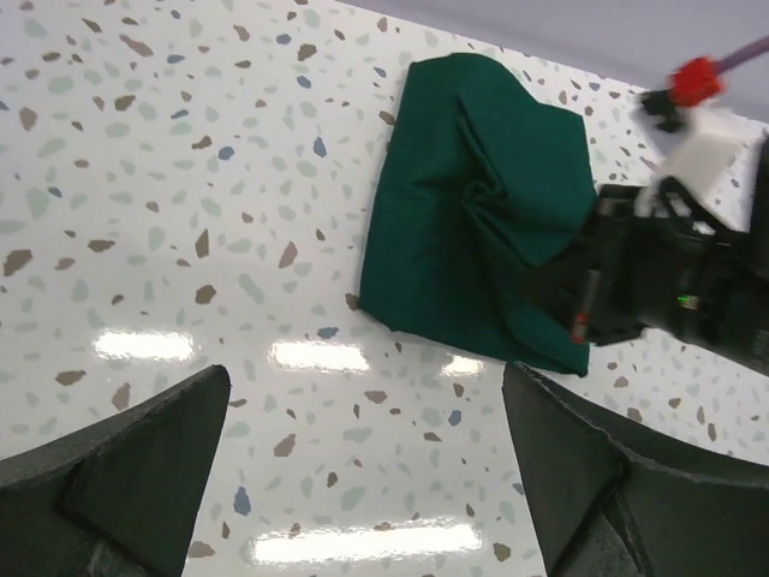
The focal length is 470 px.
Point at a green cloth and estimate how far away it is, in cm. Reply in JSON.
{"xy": [487, 192], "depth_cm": 42.3}
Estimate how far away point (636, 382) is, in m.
0.52
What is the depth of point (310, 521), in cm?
38.4
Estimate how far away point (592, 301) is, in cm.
28.4
